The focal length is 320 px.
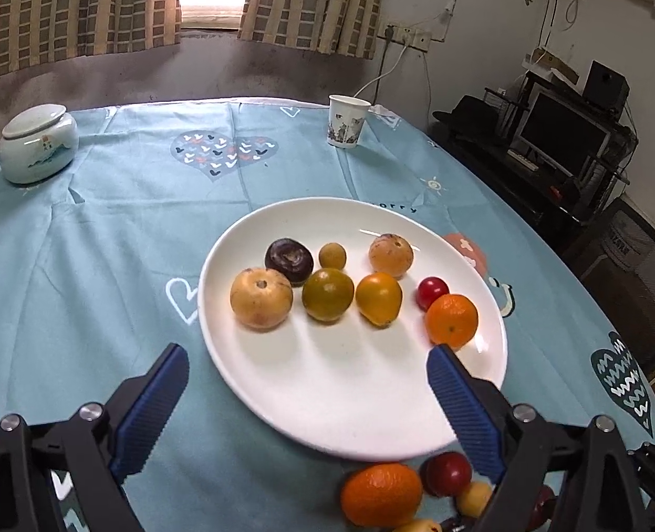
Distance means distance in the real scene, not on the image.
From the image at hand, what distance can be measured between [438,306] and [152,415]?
221 millimetres

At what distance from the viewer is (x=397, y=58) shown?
42.16 inches

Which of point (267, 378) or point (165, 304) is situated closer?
point (267, 378)

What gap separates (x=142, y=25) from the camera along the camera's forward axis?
23.99 inches

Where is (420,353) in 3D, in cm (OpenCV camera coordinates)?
(7.7, 7.2, 25.0)

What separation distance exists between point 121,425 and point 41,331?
20.9 cm

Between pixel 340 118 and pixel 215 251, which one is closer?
pixel 215 251

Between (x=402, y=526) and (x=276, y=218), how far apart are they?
0.883 ft

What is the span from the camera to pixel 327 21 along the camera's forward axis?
2.489 ft

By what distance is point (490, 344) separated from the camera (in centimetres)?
24.8

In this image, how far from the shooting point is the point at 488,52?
112.2 cm

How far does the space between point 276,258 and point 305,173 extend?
21.4 cm

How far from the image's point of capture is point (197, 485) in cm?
14.6

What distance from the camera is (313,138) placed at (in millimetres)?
525

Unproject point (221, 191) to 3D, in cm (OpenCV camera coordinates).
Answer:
(-12.5, -8.8, 36.1)

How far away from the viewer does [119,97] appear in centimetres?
81.0

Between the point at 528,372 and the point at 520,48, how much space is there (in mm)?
1656

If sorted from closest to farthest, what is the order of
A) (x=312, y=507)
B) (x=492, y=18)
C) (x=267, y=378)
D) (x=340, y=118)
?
(x=312, y=507) → (x=267, y=378) → (x=340, y=118) → (x=492, y=18)

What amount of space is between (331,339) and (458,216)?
0.290m

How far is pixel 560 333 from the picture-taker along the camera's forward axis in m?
0.304

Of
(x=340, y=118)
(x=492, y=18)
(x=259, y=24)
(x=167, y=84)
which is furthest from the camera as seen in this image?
(x=492, y=18)

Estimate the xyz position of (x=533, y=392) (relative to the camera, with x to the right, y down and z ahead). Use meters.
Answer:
(0.197, 0.120, 0.244)

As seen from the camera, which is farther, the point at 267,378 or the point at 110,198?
the point at 110,198
